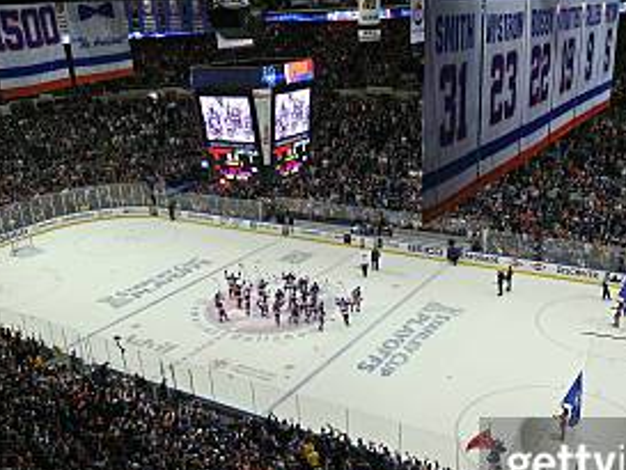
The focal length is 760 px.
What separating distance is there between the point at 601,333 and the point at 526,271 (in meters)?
6.44

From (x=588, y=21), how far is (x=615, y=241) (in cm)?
2086

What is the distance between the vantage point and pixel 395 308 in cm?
2665

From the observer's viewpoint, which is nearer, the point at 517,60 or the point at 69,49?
the point at 517,60

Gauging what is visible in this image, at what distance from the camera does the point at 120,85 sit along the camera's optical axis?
51.6m

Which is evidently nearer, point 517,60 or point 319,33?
point 517,60

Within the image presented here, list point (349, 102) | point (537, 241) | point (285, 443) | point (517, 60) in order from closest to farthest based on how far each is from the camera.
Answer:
point (517, 60) < point (285, 443) < point (537, 241) < point (349, 102)

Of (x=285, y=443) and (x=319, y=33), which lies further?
(x=319, y=33)

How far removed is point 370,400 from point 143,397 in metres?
5.92

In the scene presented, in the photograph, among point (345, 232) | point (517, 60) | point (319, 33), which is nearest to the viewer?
point (517, 60)

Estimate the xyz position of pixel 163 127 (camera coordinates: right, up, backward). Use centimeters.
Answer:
(-918, 654, -4919)

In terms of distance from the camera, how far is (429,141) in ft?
17.7

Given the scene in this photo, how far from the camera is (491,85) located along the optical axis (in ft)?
21.5

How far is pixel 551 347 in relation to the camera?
22590 millimetres

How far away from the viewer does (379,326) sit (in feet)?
82.0

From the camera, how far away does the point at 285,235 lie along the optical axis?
36.8 m

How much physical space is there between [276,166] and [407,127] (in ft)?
53.6

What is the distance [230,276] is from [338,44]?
29.4 meters

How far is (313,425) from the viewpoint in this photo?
18.8m

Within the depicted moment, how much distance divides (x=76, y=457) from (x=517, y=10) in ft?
35.5

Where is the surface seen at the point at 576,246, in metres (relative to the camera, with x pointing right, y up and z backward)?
(9.86, -0.44, -28.18)

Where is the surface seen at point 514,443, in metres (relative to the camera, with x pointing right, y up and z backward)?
(4.69, -4.83, -17.07)

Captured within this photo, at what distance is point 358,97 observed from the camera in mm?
47354
